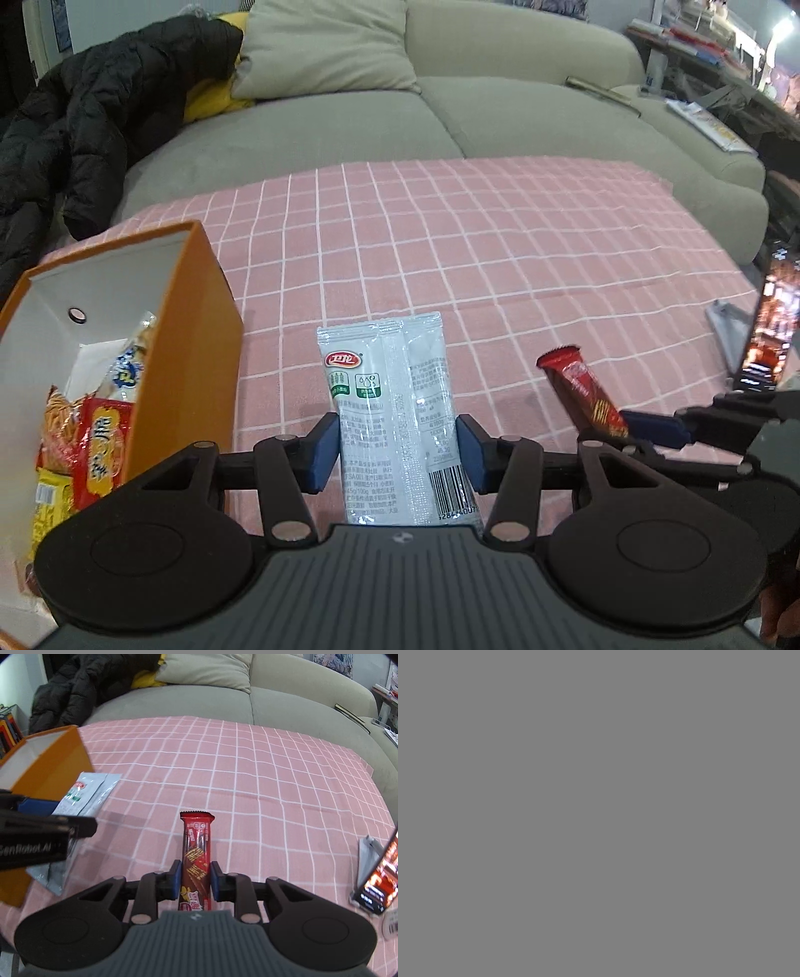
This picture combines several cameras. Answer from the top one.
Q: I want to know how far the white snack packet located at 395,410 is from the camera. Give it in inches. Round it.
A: approx. 6 inches
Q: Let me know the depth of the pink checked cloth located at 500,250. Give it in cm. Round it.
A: approx. 38 centimetres
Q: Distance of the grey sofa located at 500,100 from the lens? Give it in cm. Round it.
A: approx. 73 centimetres
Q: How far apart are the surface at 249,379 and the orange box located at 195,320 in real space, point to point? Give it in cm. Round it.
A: approx. 8 centimetres
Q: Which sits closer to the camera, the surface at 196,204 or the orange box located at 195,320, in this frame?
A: the orange box located at 195,320
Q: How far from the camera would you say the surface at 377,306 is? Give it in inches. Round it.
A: approx. 13 inches
